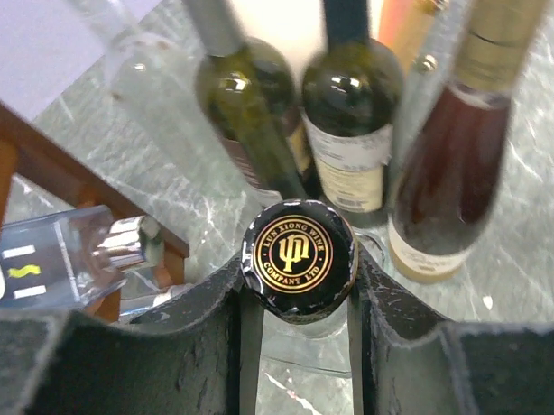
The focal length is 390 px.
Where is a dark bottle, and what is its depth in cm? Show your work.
Location: (245, 85)
Edges: (198, 102), (291, 78)
Span in the image = √((291 − 198)² + (102 − 78)²) = 96 px
Physical span ≈ 6.8 cm
Depth = focal length × physical span ÷ span in the image = 390 × 6.8 ÷ 96 = 27.6 cm
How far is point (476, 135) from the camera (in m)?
0.186
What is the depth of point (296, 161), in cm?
33.8
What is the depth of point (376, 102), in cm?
24.9
